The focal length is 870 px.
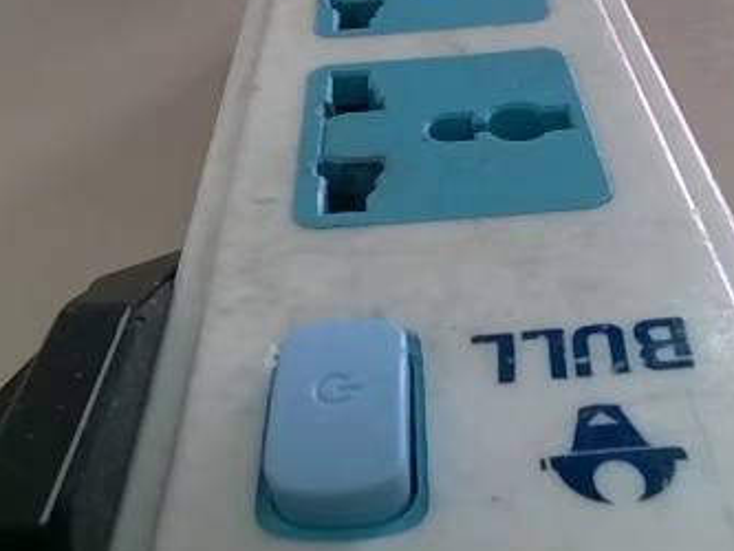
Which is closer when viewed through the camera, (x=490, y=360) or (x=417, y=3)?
(x=490, y=360)

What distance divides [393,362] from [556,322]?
1.5 cm

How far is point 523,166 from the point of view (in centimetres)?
9.0

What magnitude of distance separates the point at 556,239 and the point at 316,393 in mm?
29

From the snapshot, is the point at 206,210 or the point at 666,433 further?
the point at 206,210

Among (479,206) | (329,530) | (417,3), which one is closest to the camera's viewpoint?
(329,530)

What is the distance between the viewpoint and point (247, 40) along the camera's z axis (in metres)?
0.12

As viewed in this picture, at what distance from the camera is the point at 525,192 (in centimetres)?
8.7

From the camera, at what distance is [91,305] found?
0.260 ft

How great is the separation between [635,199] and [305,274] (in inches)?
1.29

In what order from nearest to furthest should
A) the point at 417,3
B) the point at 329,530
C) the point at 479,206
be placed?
the point at 329,530
the point at 479,206
the point at 417,3

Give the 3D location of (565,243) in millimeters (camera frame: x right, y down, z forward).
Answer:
(18, -3, 80)

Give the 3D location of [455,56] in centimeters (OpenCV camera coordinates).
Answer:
(1.1, -2.8, 10.8)

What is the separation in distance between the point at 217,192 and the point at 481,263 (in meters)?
0.03

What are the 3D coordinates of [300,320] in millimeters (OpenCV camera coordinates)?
(-6, 4, 75)

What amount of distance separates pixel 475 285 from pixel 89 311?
1.35 inches

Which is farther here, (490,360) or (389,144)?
(389,144)

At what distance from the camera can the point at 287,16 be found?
122 mm

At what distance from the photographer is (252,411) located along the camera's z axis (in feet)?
0.23

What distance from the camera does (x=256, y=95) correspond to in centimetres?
10.7

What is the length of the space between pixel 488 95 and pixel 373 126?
0.047 feet

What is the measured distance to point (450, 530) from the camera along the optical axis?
62 mm

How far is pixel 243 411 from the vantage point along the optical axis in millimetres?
69
